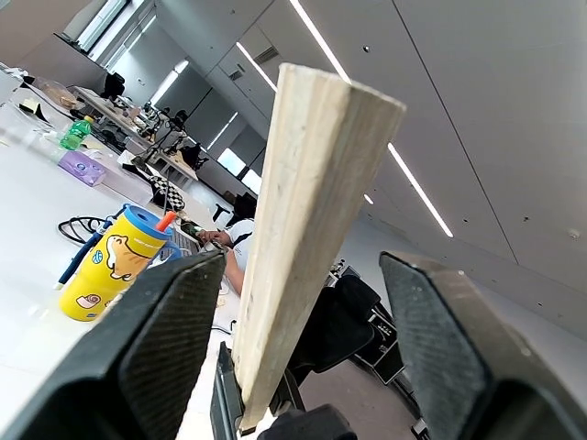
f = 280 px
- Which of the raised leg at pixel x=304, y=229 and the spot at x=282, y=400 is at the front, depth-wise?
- The raised leg at pixel x=304, y=229 is in front.
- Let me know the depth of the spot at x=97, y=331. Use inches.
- Around 2.2 inches.
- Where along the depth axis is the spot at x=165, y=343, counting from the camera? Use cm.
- That's 6.3 centimeters.
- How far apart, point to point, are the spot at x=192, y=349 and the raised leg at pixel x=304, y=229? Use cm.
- 4.6 centimeters
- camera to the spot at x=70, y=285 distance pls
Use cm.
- I'd say 48.2 centimeters.
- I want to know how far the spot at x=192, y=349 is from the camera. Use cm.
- Looks like 7.6 centimeters.
